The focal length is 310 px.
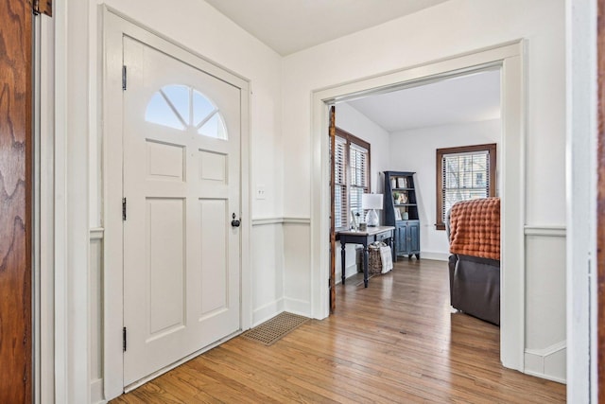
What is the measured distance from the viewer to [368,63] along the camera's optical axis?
255 cm

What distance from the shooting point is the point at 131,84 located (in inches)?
70.0

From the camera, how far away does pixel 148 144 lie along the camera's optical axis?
1.87 metres

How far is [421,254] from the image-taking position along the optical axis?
598cm

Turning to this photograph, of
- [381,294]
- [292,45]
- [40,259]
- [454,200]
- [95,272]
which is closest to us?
[40,259]

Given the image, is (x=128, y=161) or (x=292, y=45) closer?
(x=128, y=161)

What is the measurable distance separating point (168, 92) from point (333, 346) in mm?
2098

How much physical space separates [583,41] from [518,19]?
2093 millimetres

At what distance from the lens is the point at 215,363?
6.70 feet

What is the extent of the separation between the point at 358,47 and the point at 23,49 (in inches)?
90.3

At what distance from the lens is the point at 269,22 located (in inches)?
97.4

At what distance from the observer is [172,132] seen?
1.99m

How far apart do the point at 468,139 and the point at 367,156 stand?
79.2 inches

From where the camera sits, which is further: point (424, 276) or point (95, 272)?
point (424, 276)

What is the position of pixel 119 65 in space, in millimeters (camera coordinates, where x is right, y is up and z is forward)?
(-1015, 756, 1715)

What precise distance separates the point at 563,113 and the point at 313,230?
192 cm

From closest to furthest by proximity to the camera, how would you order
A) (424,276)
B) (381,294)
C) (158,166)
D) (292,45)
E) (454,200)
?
1. (158,166)
2. (292,45)
3. (381,294)
4. (424,276)
5. (454,200)

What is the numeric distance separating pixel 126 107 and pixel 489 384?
2629mm

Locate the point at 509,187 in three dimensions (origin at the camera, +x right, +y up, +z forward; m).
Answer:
(1.33, 0.09, 1.98)

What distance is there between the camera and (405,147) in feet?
20.5

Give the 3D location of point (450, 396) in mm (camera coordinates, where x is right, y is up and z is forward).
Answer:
(810, -1066, 1690)

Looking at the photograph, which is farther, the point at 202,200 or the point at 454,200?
the point at 454,200

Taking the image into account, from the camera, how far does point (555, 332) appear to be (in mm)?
1861
